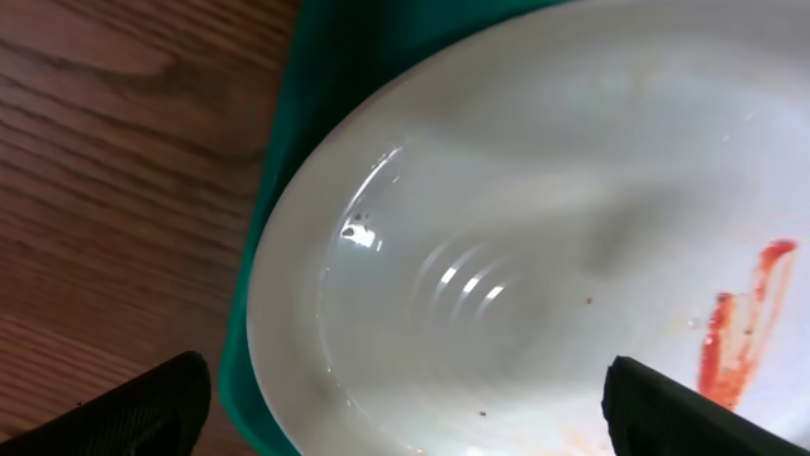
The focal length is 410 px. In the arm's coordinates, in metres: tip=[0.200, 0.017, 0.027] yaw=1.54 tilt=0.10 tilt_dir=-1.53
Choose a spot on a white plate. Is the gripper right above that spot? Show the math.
White plate: pixel (522, 221)
Spot straight below the gripper: (415, 288)
Offset right in the image ≈ 0.029 m
Offset up in the image ≈ 0.024 m
Image right, in the arm's axes = (cos(yaw), sin(yaw)) = (cos(1.54), sin(1.54)) = (0.031, 1.000)
Image up, in the arm's axes = (-sin(yaw), cos(yaw)) = (-1.000, 0.031)
Move = offset right * image right + offset up * image up = 0.029 * (0.031, 1.000) + 0.024 * (-1.000, 0.031) = (-0.023, 0.030) m
Target = tip + move = (0.200, 0.017) + (-0.023, 0.030) = (0.177, 0.047) m
Length of the move = sqrt((-0.023)^2 + 0.030^2) = 0.038 m
Lined up (within 0.02 m)? 0.038 >= 0.02, so no
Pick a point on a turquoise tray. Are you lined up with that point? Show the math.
Turquoise tray: pixel (361, 38)
Spot straight below the gripper: (415, 288)
Offset right in the image ≈ -0.014 m
Offset up in the image ≈ 0.070 m
Image right, in the arm's axes = (cos(yaw), sin(yaw)) = (cos(1.54), sin(1.54)) = (0.031, 1.000)
Image up, in the arm's axes = (-sin(yaw), cos(yaw)) = (-1.000, 0.031)
Move = offset right * image right + offset up * image up = -0.014 * (0.031, 1.000) + 0.070 * (-1.000, 0.031) = (-0.070, -0.012) m
Target = tip + move = (0.200, 0.017) + (-0.070, -0.012) = (0.130, 0.005) m
Length of the move = sqrt((-0.070)^2 + (-0.012)^2) = 0.071 m
Lined up (within 0.02 m)? 0.071 >= 0.02, so no
